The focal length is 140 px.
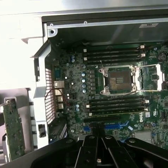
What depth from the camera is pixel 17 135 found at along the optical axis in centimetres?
33.0

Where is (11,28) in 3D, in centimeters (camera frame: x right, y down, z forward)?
(-19.5, -14.9, 37.5)

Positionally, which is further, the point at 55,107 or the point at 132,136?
the point at 132,136

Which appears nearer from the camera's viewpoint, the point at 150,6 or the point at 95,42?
the point at 150,6

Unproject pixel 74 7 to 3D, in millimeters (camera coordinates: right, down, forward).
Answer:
(-14, -110, 199)

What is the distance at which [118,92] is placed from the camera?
13.75 inches

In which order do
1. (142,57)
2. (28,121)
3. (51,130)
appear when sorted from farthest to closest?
(28,121), (142,57), (51,130)

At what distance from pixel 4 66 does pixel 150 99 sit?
15.74 inches

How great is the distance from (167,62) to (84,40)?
22.2 centimetres

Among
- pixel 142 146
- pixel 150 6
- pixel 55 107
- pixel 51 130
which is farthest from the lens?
pixel 55 107

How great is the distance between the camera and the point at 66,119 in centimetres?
35.1

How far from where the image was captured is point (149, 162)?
0.086 metres

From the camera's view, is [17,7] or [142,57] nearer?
[17,7]

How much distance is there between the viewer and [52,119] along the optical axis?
295 mm

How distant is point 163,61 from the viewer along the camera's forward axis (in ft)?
1.142

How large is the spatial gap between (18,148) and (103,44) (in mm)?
326

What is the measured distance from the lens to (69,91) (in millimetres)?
352

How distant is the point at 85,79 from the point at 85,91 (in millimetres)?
30

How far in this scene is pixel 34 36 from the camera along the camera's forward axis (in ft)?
0.670

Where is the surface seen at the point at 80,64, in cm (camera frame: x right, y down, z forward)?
(-1.0, -4.8, 35.2)

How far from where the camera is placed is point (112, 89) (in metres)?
0.349

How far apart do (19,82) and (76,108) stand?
6.70 inches

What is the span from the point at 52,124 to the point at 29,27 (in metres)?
0.185
